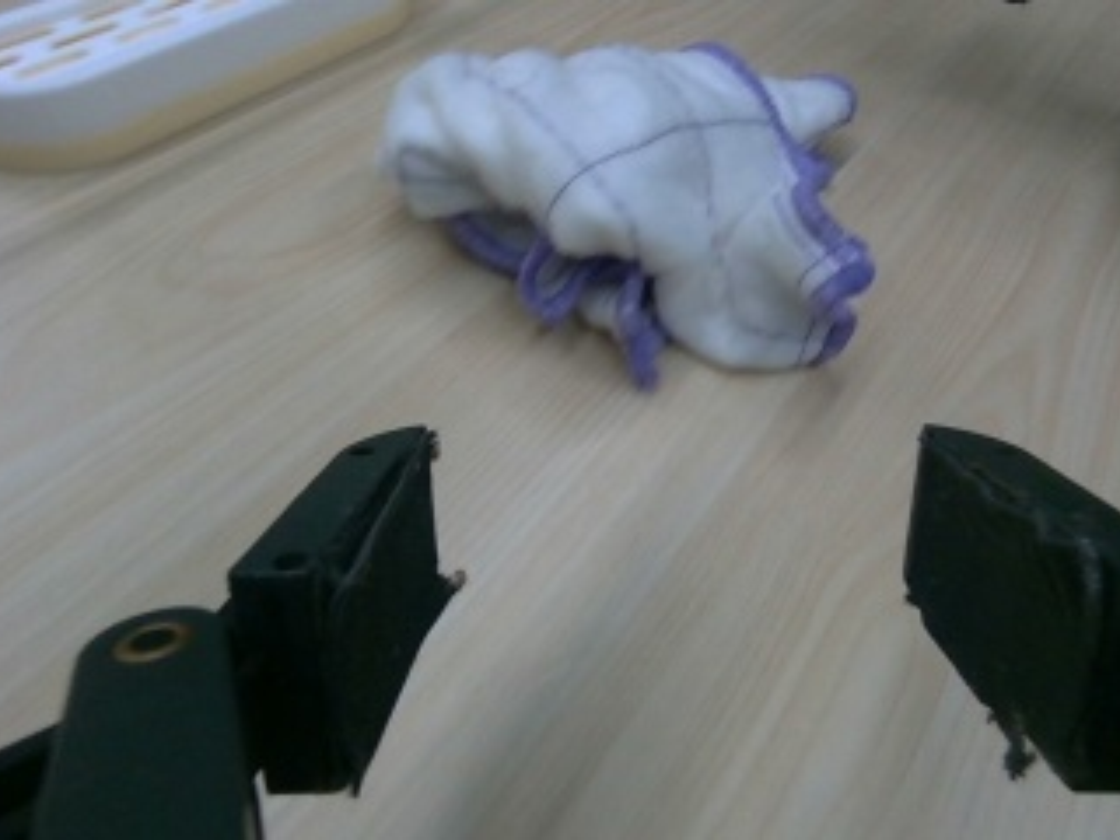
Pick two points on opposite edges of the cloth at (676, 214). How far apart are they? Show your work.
Actual size ≈ 10.2 cm
Opposite edges: (441, 224), (826, 208)
Apparent size = sqrt((826 - 441)^2 + (224 - 208)^2) = 385 px
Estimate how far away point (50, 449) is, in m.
0.16
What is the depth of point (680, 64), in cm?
21.4
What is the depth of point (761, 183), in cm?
20.9
